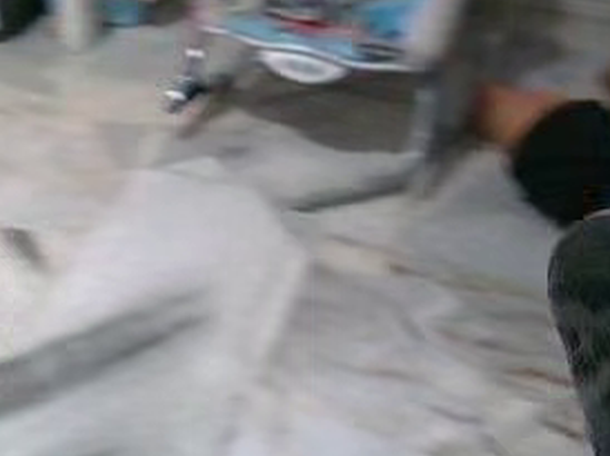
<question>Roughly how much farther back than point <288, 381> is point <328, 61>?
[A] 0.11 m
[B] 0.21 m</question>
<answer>B</answer>
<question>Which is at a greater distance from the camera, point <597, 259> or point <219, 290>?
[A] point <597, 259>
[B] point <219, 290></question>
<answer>B</answer>
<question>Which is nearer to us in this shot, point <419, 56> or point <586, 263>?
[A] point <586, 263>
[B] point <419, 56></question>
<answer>A</answer>
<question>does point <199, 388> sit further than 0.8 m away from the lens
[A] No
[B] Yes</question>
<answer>B</answer>
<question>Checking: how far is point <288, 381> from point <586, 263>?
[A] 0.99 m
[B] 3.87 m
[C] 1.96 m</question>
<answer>A</answer>
